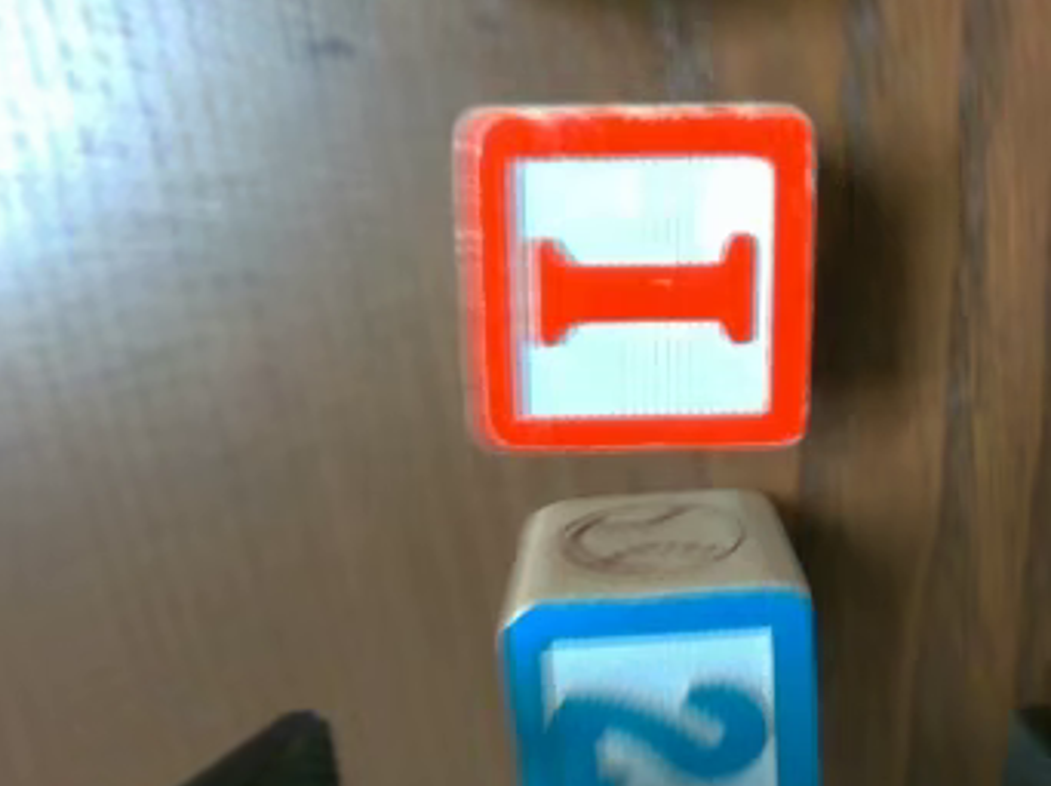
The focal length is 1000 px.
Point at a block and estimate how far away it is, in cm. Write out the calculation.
Location: (659, 609)
Opposite edges: (509, 688), (813, 673)
Size in the image = sqrt((813 - 509)^2 + (688 - 673)^2) = 304 px
Real size ≈ 2.9 cm
Depth = focal length * real size / size in the image = 1000 * 2.9 / 304 = 9.5 cm
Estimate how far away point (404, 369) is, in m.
0.121
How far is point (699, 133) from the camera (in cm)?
8.6
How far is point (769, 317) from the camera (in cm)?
9.0
